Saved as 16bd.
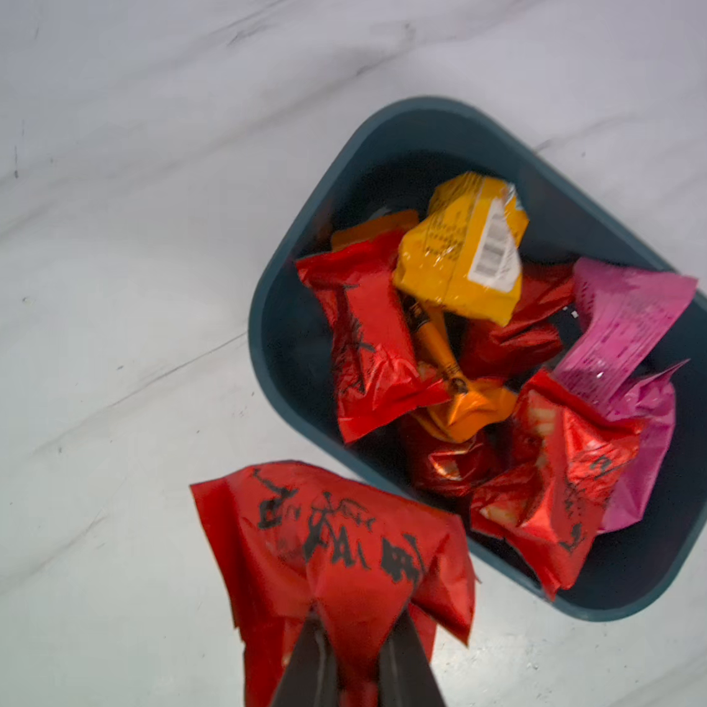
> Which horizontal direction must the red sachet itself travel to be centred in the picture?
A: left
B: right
A
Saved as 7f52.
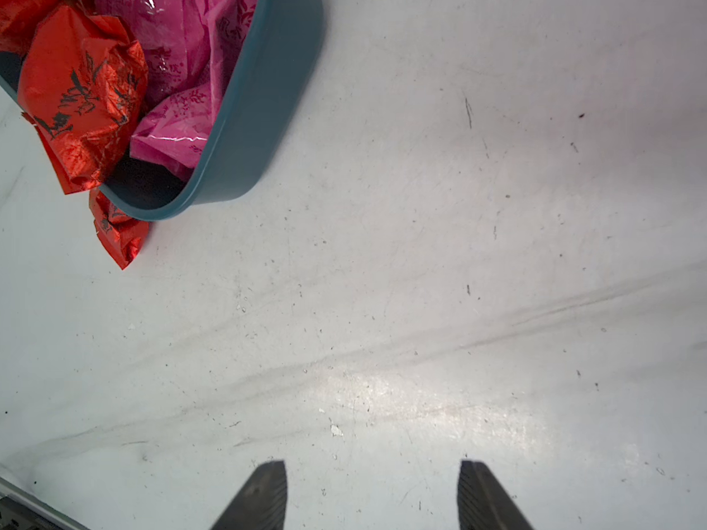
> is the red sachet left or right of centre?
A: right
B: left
B
